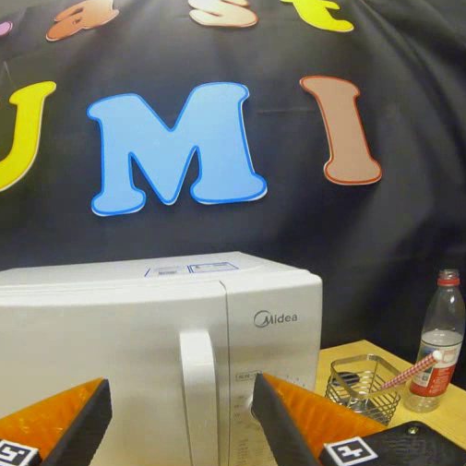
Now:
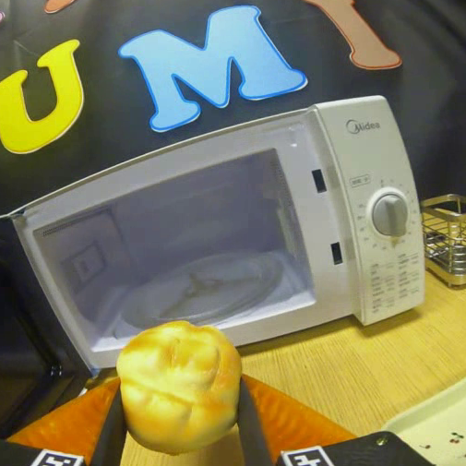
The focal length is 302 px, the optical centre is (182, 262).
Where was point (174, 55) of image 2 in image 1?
[139, 130]
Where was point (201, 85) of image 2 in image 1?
[155, 173]
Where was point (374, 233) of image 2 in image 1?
[249, 419]
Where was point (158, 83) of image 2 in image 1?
[112, 159]
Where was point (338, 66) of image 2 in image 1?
[308, 175]
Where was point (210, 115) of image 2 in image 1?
[154, 210]
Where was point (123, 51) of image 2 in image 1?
[92, 110]
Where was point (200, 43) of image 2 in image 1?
[171, 122]
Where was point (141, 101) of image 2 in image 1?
[91, 175]
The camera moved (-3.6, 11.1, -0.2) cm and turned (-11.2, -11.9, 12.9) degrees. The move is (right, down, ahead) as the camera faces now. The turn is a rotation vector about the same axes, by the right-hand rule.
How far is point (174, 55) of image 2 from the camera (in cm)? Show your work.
Same point in image 1: (139, 130)
Lens distortion: too large to triangulate
Depth ≈ 49.9 cm
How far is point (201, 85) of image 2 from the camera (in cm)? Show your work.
Same point in image 1: (155, 173)
Lens distortion: too large to triangulate
Depth ≈ 51.0 cm
